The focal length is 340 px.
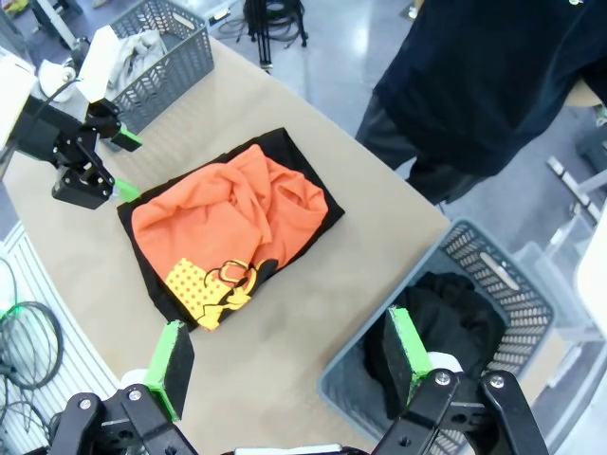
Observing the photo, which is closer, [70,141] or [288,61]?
[70,141]

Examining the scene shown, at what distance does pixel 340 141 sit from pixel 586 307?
612 millimetres

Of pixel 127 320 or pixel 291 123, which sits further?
pixel 291 123

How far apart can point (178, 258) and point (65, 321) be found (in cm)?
46.0

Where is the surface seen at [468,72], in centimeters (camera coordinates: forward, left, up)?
(47.3, -27.0, 26.6)

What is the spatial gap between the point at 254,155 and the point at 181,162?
16.0 cm

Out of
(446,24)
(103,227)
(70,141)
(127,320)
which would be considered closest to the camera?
(70,141)

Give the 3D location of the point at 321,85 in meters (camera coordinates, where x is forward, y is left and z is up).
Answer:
(1.659, -0.102, 0.770)

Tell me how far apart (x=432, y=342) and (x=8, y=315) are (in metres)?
0.947

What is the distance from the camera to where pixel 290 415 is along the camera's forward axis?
48.7 centimetres

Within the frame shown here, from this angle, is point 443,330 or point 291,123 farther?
point 291,123

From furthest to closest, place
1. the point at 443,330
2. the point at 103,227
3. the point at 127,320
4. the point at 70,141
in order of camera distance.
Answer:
the point at 103,227, the point at 127,320, the point at 443,330, the point at 70,141

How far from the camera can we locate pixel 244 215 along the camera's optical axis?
0.489 metres

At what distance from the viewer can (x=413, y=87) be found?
0.596m

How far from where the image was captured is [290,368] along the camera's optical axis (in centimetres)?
50.6

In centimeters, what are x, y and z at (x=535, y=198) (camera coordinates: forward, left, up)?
(151.3, -122.0, 19.4)

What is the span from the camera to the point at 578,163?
1573 mm

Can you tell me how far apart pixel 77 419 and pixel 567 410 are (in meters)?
2.046

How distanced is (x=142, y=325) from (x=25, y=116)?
0.409m

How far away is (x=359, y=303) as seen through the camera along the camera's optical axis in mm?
529

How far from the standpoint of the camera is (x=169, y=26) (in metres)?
0.655

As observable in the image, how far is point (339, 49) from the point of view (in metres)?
1.727

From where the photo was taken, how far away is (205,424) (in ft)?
1.584
